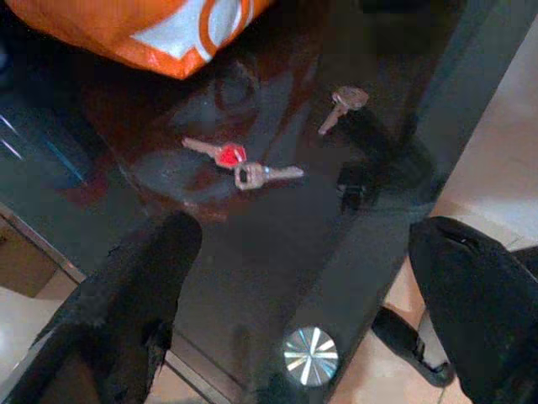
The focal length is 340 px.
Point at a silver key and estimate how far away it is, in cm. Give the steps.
Position in the image: (250, 174)
Endpoints: (234, 176), (303, 176)
Size in the image = 303 - 234 = 69 px
Physical size ≈ 4.7 cm
Depth = focal length * physical size / size in the image = 340 * 4.7 / 69 = 23.2 cm
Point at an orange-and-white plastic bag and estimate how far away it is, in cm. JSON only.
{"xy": [166, 37], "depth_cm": 25.8}
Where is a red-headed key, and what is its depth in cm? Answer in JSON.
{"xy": [229, 155], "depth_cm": 23.9}
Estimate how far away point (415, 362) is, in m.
0.697
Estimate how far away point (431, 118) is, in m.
0.256
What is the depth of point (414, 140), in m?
0.248
